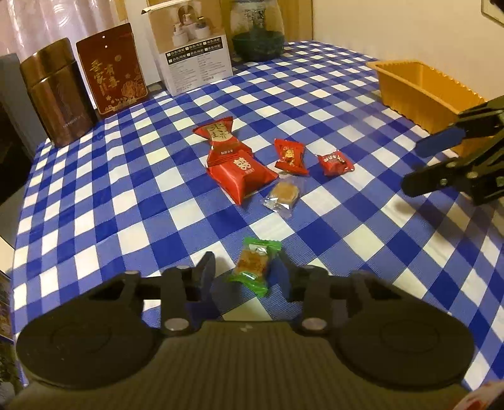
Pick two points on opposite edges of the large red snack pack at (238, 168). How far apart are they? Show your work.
Physical span ≈ 3.7 cm
Edges: (230, 157), (254, 190)
Span in the image = √((254 − 230)² + (190 − 157)²) = 41 px
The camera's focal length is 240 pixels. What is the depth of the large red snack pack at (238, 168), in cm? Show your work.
Distance from the camera = focal length × physical span ÷ span in the image = 240 × 3.7 ÷ 41 = 21.7 cm
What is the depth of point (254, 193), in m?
0.22
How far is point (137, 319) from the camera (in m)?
0.06
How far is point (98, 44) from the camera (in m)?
0.28
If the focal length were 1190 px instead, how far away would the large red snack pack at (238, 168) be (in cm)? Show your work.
Distance from the camera = focal length × physical span ÷ span in the image = 1190 × 3.7 ÷ 41 = 107.4 cm
